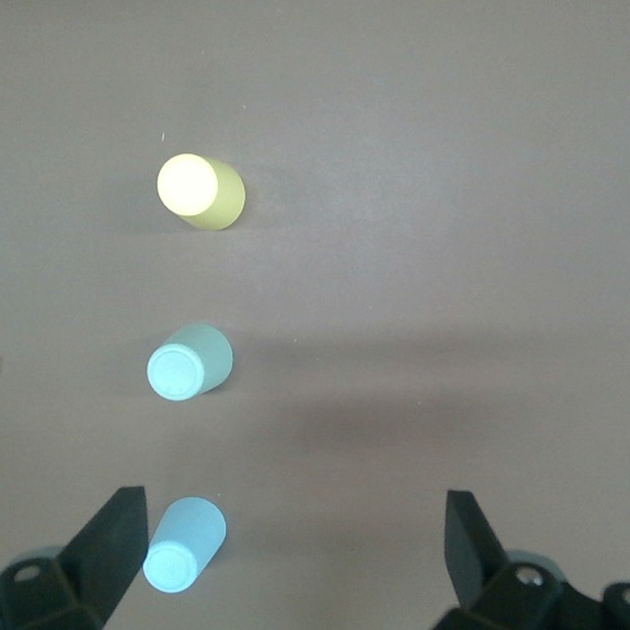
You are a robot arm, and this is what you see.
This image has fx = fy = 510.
[request] How much should the end effector move right or left, up or down, and forward or back to get to the light blue cup @ <190, 532> (meters)? Digits only. Count right and down and forward as positive.
[reply] [-0.139, +0.211, +0.352]
